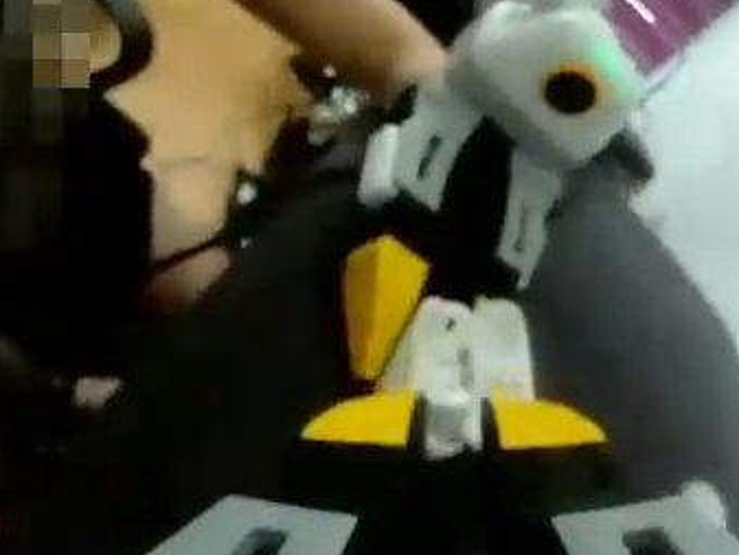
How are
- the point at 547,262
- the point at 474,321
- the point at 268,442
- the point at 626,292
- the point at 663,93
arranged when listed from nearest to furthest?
the point at 268,442 → the point at 474,321 → the point at 547,262 → the point at 626,292 → the point at 663,93

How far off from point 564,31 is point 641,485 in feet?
0.827

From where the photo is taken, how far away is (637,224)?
1.874 ft

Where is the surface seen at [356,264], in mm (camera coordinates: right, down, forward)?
(-5, -5, 169)

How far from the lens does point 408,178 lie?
0.552ft

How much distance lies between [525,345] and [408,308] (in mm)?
42

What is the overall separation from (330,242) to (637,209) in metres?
1.206

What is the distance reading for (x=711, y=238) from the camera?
2.655 ft

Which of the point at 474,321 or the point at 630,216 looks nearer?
the point at 474,321

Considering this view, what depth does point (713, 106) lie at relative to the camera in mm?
995

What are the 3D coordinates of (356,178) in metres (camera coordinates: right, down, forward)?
(-0.007, -0.049, 0.230)

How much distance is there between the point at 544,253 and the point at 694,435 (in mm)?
213

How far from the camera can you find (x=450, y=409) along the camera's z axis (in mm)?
132

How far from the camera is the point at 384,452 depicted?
0.291ft

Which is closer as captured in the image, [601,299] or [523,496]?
[523,496]

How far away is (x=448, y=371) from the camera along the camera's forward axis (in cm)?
14.1

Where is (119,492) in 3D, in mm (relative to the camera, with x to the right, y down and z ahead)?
(-65, 57, 98)

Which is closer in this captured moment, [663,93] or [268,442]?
[268,442]

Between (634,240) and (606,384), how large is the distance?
1.078 ft

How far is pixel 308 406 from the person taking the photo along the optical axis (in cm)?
14.7

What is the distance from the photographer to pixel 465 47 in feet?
0.576

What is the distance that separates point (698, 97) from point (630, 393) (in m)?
1.312

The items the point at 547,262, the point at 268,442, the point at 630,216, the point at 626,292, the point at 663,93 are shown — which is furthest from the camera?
the point at 663,93
